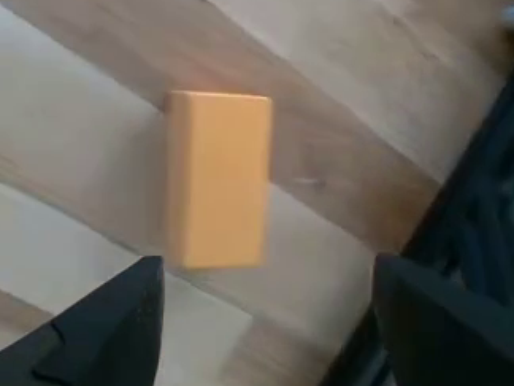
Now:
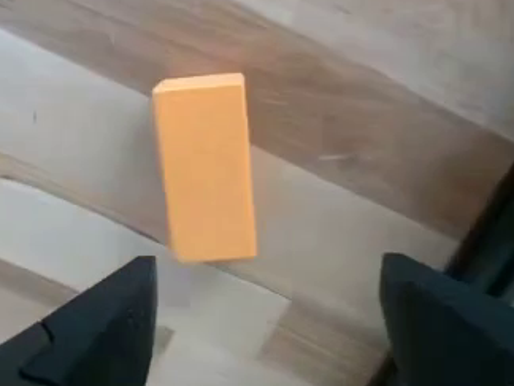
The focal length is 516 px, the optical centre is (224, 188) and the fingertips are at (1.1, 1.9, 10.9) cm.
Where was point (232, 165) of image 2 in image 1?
[249, 175]
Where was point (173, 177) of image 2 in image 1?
[196, 179]
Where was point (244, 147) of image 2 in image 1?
[264, 158]
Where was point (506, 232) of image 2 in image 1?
[439, 249]
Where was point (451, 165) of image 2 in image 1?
[394, 196]
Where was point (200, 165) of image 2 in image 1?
[222, 170]
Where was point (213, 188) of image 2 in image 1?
[230, 193]
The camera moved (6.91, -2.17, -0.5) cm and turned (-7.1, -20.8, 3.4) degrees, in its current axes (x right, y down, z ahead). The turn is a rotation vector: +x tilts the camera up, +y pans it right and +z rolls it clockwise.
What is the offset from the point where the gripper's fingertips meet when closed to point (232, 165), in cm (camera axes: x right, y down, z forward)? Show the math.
In image 1: (249, 175)
Lens distortion: small
With the camera's turn undone = (249, 175) rotated by (7.1, 20.8, -3.4) degrees = (448, 98)
Disparity in x = 448 - 232 = 216 px
Pixels from centre = 448 - 224 = 224 px
Depth = (focal length * move right - pixels from centre * move ahead) / disparity = (516 * 6.91 - 224 * (-0.5)) / 216 = (3565.56 - (-112)) / 216 = 3677.56 / 216 = 17.0 cm
Right of the camera = (x - centre x) * depth / focal length = (232 - 224) * 17.0 / 516 = 0.3 cm
Down from the camera = (y - centre y) * depth / focal length = (165 - 188) * 17.0 / 516 = -0.8 cm
Offset = (right, down, depth) - fingertips = (0.3, -0.8, 17.0) - (1.1, 1.9, 10.9) = (-0.8, -2.7, 6.1) cm
Between the fingers? no
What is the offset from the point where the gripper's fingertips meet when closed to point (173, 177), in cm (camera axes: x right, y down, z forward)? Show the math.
In image 1: (196, 179)
Lens distortion: small
With the camera's turn undone = (196, 179) rotated by (7.1, 20.8, -3.4) degrees = (387, 108)
Disparity in x = 387 - 173 = 214 px
Pixels from centre = 387 - 224 = 163 px
Depth = (focal length * move right - pixels from centre * move ahead) / disparity = (516 * 6.91 - 163 * (-0.5)) / 214 = (3565.56 - (-81.5)) / 214 = 3647.06 / 214 = 17.0 cm
Right of the camera = (x - centre x) * depth / focal length = (173 - 224) * 17.0 / 516 = -1.7 cm
Down from the camera = (y - centre y) * depth / focal length = (177 - 188) * 17.0 / 516 = -0.4 cm
Offset = (right, down, depth) - fingertips = (-1.7, -0.4, 17.0) - (1.1, 1.9, 10.9) = (-2.8, -2.3, 6.1) cm
Between the fingers? no
